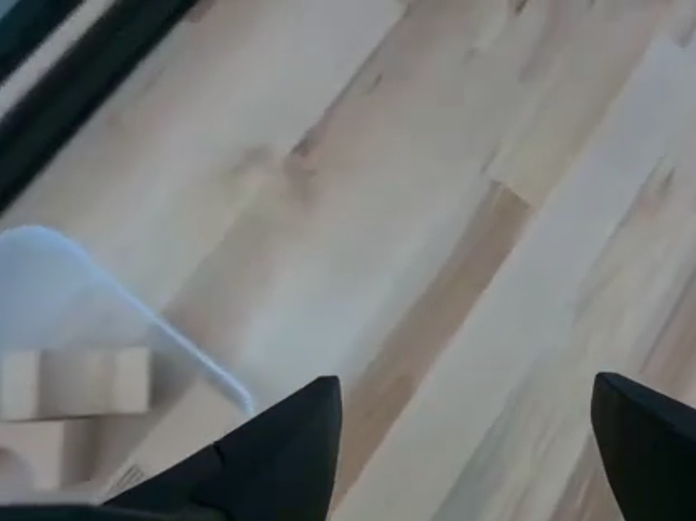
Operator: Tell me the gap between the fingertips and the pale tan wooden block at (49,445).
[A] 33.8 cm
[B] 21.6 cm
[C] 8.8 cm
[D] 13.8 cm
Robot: [B] 21.6 cm
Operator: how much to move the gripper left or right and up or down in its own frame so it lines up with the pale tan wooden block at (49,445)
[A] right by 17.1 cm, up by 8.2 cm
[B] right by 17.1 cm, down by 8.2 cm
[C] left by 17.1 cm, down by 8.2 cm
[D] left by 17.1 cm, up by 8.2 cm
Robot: [C] left by 17.1 cm, down by 8.2 cm
